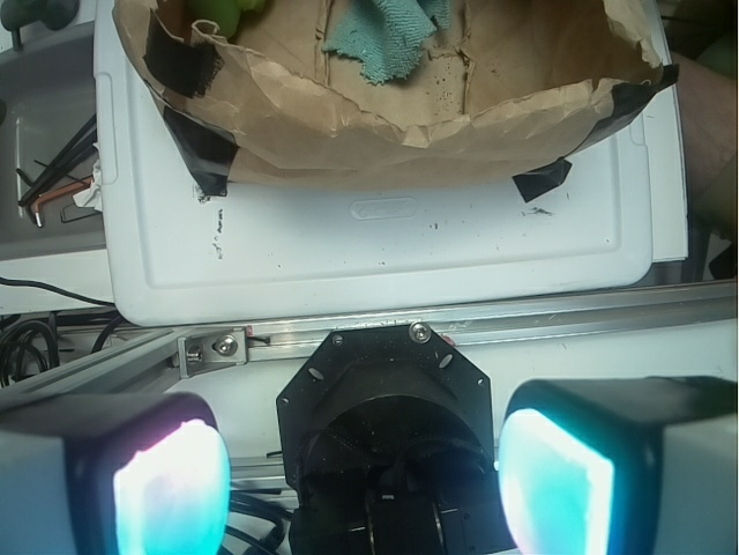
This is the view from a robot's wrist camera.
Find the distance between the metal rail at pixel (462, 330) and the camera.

11.2 inches.

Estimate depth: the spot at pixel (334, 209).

11.2 inches.

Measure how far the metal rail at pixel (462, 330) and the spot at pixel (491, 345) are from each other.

1.0 inches.

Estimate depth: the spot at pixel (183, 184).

11.2 inches.

